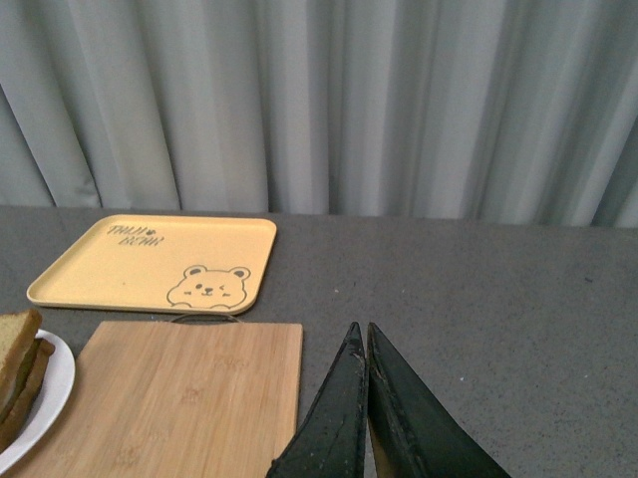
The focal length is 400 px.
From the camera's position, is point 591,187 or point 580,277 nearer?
point 580,277

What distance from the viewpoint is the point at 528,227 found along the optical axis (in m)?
0.673

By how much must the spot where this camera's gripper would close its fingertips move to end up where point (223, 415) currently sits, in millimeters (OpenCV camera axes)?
(-95, 134, 260)

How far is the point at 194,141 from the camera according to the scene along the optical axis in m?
0.660

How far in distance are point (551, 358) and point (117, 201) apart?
0.720 metres

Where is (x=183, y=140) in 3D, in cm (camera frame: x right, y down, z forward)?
(-22.8, -17.4, 66.5)

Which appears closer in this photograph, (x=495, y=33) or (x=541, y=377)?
(x=541, y=377)

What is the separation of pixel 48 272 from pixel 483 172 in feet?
2.292

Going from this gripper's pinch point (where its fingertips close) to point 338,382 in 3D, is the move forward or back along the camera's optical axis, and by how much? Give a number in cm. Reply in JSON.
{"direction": "back", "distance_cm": 2.5}

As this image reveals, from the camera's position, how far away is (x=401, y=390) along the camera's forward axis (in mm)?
74

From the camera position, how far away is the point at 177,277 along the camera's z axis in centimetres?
56.0

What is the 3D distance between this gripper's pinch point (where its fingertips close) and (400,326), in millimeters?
393

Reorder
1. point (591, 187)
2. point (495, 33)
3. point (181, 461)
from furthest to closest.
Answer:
point (591, 187) → point (495, 33) → point (181, 461)

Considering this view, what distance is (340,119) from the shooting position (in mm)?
653

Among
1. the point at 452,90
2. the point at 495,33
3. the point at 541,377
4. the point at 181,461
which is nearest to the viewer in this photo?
the point at 181,461

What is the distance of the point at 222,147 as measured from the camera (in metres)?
0.653

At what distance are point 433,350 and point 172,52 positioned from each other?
55.2 cm

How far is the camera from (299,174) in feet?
2.251

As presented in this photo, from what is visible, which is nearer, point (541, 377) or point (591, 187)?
point (541, 377)

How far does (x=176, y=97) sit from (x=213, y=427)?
500 millimetres

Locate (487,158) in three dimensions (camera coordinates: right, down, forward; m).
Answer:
(0.286, -0.145, 0.671)

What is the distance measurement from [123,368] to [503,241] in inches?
22.34

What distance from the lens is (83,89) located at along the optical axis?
2.024ft

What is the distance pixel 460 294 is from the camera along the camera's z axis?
52.6cm

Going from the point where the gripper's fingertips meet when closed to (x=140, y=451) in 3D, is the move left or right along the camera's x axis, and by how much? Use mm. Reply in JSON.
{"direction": "left", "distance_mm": 161}

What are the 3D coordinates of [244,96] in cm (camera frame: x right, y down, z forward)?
(-11.6, -23.0, 61.4)

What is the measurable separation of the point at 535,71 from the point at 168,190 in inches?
24.71
